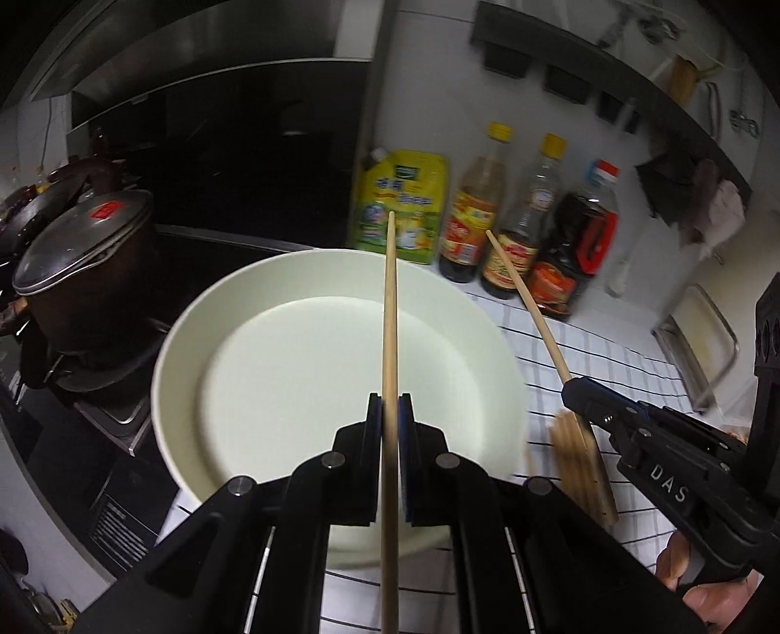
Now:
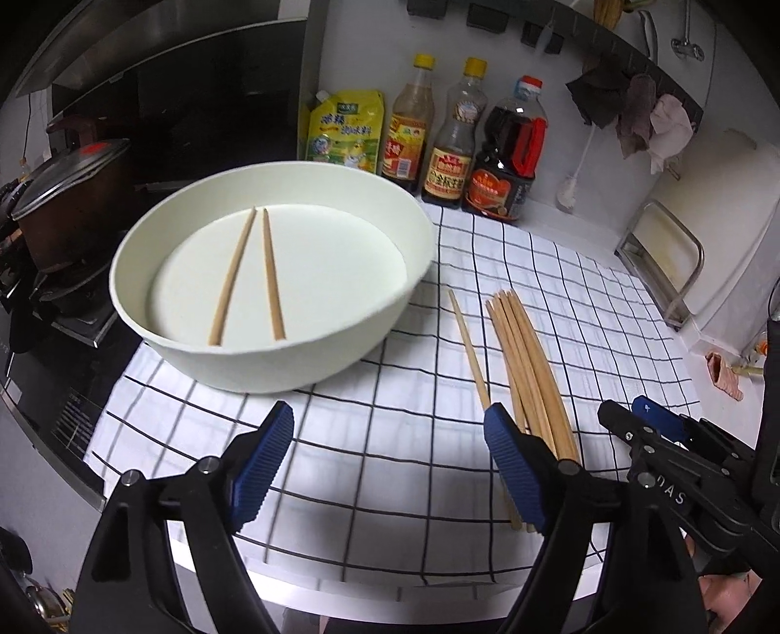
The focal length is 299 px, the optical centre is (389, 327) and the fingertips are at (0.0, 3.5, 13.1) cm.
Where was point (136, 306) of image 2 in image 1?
[182, 419]
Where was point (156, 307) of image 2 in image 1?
[206, 421]
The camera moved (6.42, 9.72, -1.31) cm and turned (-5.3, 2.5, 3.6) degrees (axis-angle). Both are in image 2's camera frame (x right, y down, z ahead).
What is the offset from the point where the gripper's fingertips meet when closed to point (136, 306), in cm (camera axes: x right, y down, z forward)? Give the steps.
Same point in image 1: (182, 419)
Lens distortion: too large to triangulate
Estimated depth ≈ 19.0 cm
Right of the camera ≈ -21.9 cm
Down from the camera ≈ -1.9 cm
Offset = (right, down, depth) − fingertips = (-21.9, -1.9, 19.0) − (0.0, 3.5, 13.1) = (-21.9, -5.4, 5.9) cm
Is that point where the fingertips would close? no
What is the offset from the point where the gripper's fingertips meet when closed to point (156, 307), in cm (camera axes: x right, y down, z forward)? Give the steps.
Same point in image 1: (206, 421)
Lens distortion: too large to triangulate
Estimated depth ≈ 21.3 cm
Right of the camera ≈ -21.4 cm
Down from the camera ≈ -1.9 cm
Offset = (right, down, depth) − fingertips = (-21.4, -1.9, 21.3) − (0.0, 3.5, 13.1) = (-21.4, -5.4, 8.2) cm
Is that point where the fingertips would close? no
